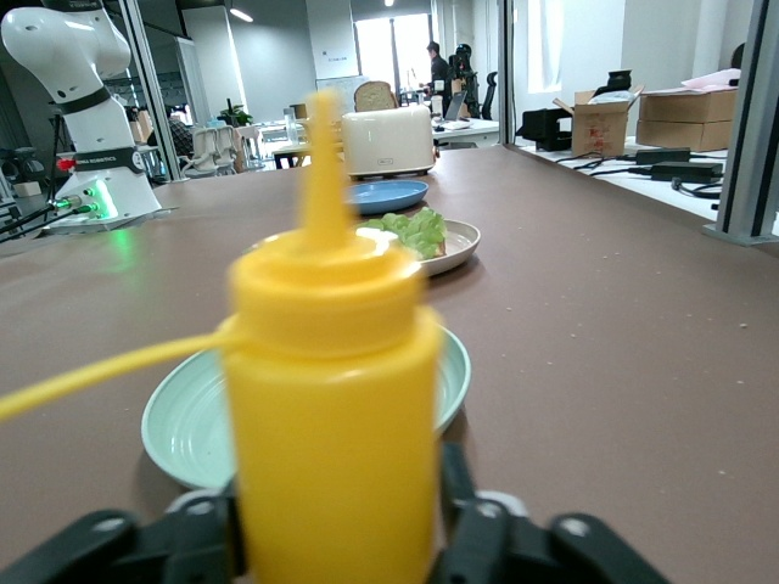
How far apart are the jaw tips and the lettuce, in centimeters?
40.7
Using the camera on the wrist, should the hand be nudged up or down to point right at the yellow squeeze bottle?
up
How far must I push the gripper forward so the fingertips line up with the mint green plate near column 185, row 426, in centimeters?
11.4
Looking at the image, how far left or right of the fingertips is the mint green plate, in centimeters?
left by 11.2
What's the distance from my viewpoint to the yellow squeeze bottle, in centimeters?
9.0
